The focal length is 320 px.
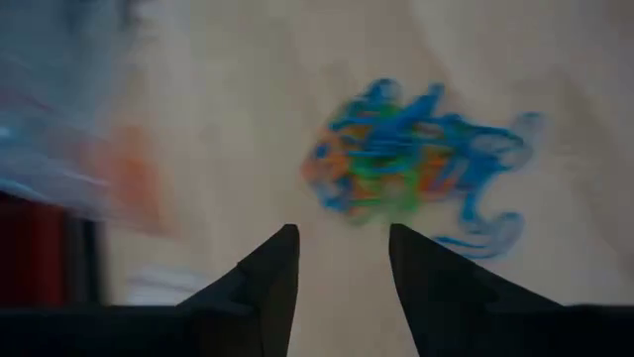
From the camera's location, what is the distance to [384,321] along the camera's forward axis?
11.17 inches

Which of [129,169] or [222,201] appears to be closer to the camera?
[222,201]

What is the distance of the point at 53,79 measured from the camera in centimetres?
49.5

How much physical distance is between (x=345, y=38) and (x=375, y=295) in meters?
0.270

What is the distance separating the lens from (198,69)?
42.3cm

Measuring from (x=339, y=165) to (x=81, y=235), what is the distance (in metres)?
0.355

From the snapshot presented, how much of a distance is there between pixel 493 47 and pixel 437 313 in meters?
0.304

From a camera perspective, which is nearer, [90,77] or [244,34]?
[244,34]

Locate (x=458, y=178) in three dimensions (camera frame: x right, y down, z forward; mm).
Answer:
(124, -2, 285)

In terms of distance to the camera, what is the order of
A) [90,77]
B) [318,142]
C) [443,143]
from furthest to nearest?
[90,77] → [318,142] → [443,143]

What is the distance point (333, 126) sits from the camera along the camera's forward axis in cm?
33.7

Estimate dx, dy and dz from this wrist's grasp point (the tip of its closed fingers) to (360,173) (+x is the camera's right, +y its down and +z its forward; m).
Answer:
(0.030, -0.027, 0.207)

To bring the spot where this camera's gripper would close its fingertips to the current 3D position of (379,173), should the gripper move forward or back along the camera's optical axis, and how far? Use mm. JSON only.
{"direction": "forward", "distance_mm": 201}

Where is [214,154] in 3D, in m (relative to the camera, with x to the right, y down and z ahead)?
(-0.126, -0.033, 0.387)

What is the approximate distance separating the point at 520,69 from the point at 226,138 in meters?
0.312

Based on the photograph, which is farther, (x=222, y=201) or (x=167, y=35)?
(x=167, y=35)

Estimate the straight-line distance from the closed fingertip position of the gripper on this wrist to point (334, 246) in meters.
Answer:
0.208

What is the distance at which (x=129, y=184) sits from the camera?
427mm

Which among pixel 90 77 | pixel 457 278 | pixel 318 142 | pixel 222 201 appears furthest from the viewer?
pixel 90 77

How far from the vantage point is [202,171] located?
38.8 centimetres

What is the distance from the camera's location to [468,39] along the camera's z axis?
1.004 feet

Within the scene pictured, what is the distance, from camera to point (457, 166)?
0.942ft

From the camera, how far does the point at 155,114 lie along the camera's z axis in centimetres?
43.5

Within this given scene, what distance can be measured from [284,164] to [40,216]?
34.2 centimetres

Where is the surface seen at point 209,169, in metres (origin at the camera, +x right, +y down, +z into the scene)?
(-0.132, -0.015, 0.385)

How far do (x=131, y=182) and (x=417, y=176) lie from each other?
1.201 ft

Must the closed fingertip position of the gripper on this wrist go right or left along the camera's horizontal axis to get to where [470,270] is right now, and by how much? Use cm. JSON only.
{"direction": "right", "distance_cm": 2.4}
